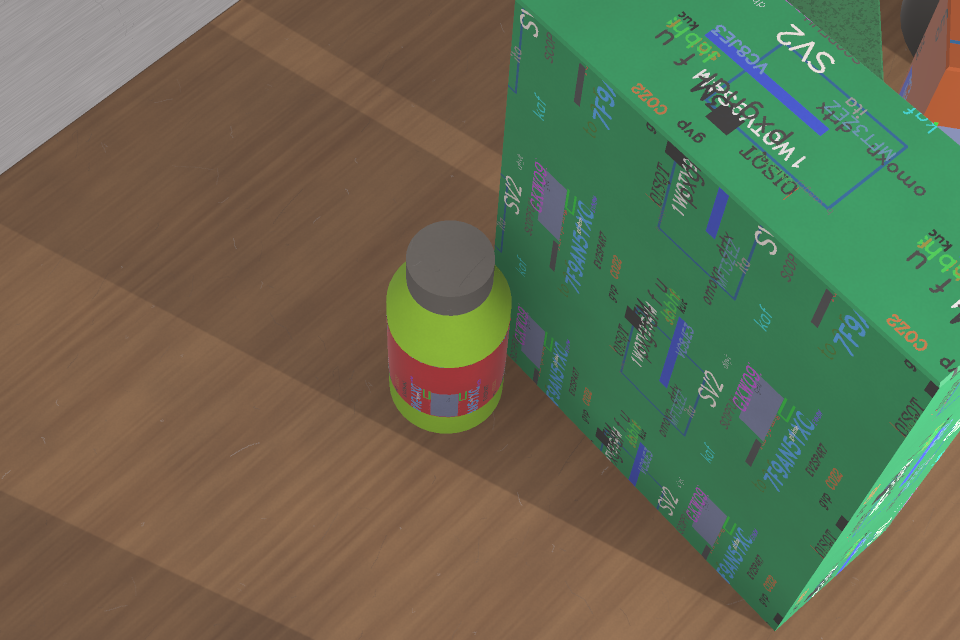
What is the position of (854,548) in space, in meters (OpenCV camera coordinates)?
(0.131, 0.080, 0.537)

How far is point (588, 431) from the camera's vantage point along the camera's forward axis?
58.4cm

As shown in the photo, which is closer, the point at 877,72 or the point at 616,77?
the point at 616,77

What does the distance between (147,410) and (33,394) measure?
0.045m

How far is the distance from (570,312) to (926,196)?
15.6 cm

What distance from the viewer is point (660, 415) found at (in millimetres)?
522

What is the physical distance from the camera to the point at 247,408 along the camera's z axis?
0.590 m

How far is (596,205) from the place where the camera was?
468mm

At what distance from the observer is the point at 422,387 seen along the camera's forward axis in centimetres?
55.7

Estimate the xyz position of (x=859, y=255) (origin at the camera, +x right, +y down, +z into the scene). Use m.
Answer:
(0.098, -0.017, 0.396)

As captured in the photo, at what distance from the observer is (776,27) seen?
1.413 feet

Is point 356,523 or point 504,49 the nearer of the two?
point 356,523

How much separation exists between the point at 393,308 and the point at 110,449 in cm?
13.0

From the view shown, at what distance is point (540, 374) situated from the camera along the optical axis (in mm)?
589

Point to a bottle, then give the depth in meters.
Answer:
(447,329), 0.524 meters

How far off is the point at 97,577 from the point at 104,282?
123mm

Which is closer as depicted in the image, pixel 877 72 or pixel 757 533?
pixel 757 533

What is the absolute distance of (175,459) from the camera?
0.579 metres
